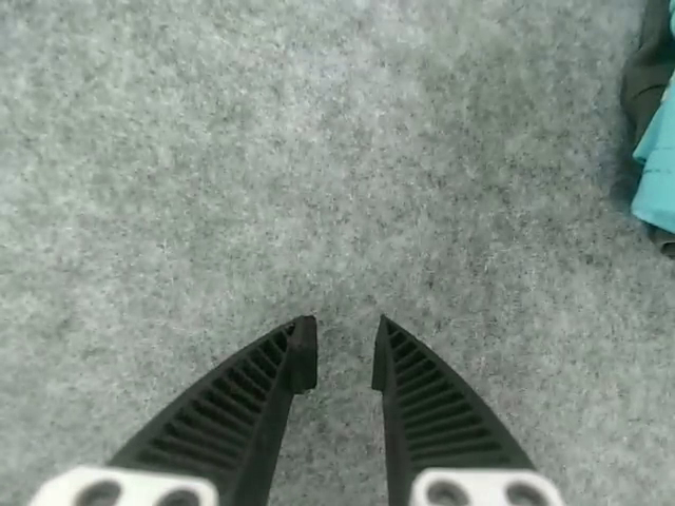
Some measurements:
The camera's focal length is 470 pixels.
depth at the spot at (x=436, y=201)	14.7 cm.
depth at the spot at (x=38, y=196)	12.4 cm.
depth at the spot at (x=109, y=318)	12.5 cm.
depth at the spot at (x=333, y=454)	13.3 cm.
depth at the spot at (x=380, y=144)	14.4 cm.
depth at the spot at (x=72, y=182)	12.6 cm.
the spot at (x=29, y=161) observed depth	12.4 cm.
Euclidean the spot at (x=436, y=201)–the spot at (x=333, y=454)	8.0 cm.
